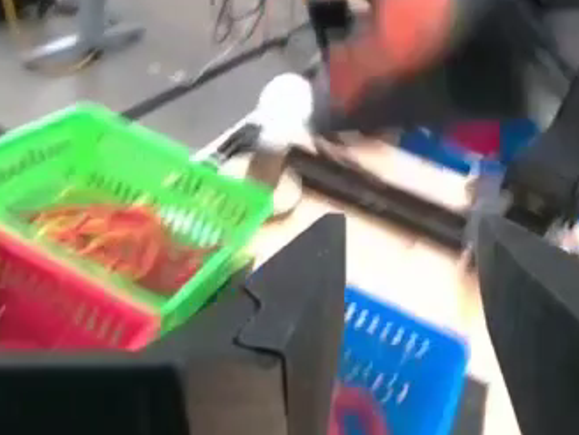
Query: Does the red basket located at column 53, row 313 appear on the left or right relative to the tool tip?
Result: left
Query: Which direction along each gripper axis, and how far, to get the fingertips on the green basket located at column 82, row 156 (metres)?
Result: left 0.198 metres, then down 0.081 metres, then forward 0.255 metres
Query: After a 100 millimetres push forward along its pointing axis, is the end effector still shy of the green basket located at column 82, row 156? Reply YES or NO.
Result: YES
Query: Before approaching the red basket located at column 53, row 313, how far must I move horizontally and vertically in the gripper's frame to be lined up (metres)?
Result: left 0.153 metres, then down 0.107 metres
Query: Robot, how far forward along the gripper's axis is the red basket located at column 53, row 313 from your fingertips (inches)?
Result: 4.8 inches
